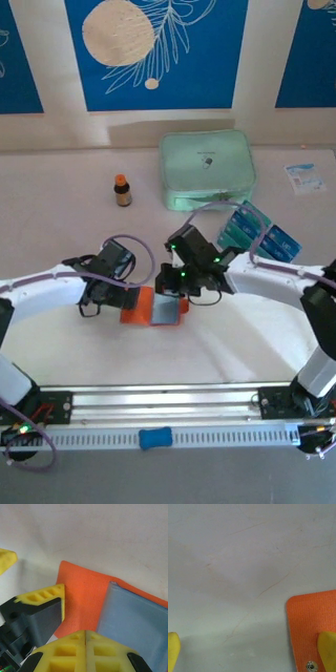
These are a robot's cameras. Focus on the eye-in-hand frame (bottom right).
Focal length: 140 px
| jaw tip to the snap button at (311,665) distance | 5.1cm |
